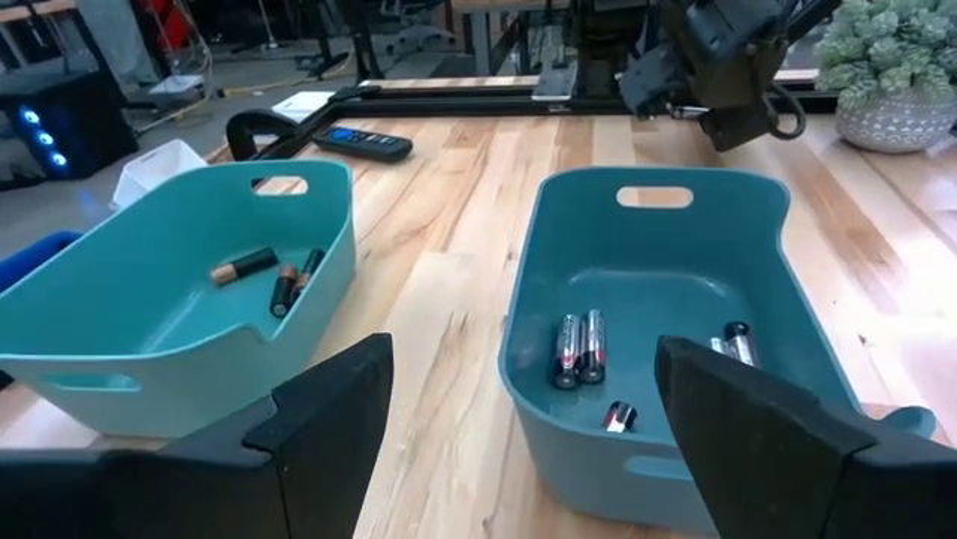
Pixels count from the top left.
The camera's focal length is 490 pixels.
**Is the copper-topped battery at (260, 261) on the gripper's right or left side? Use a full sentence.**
The lateral correction needed for the copper-topped battery at (260, 261) is to the left.

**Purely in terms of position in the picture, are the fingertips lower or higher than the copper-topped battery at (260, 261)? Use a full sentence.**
In the picture, the fingertips appear lower than the copper-topped battery at (260, 261).

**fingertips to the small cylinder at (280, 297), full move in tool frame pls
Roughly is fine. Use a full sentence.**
Shift 6 in to the left, 3 in down and 9 in forward.

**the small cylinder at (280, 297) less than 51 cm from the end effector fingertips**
Yes.

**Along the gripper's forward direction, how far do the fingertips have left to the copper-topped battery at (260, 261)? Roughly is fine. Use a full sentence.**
Only counting the approach direction, the copper-topped battery at (260, 261) is forward of the fingertip plane by 11 in.

